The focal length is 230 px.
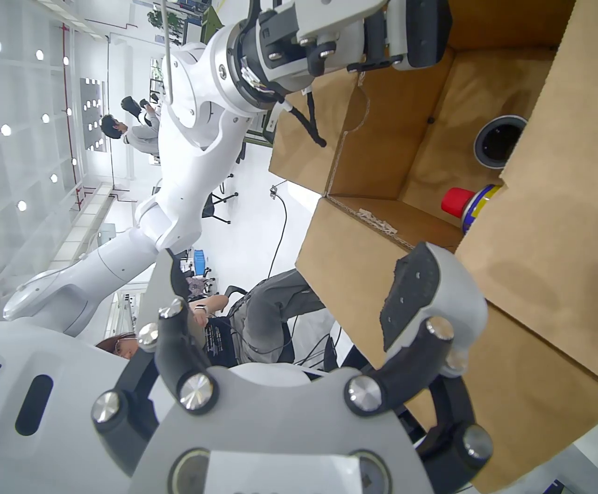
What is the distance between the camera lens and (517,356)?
0.128m

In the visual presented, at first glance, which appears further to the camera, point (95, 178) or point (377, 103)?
point (95, 178)

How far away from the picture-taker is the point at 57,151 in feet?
14.986

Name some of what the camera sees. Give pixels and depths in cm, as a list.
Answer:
- cylinder (497, 142): 20.5 cm
- can (460, 201): 25.4 cm

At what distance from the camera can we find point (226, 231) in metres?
3.657

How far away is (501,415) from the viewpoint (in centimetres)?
13.1

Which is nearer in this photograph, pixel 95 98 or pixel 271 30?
pixel 271 30

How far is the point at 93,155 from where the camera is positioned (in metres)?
5.086

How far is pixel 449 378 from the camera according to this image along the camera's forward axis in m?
0.071

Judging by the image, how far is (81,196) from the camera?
507.3 centimetres

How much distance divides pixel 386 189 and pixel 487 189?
0.143 meters

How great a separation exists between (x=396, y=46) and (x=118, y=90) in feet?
23.463

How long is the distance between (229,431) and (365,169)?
0.325m

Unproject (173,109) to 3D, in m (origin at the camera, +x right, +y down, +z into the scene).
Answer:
(-0.139, -0.148, 0.248)

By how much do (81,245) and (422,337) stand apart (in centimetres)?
689.7

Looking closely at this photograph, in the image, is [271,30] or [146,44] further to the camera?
[146,44]

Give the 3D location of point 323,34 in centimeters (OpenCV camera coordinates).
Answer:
(1.5, -10.1, 10.5)

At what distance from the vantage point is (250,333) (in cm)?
98.1
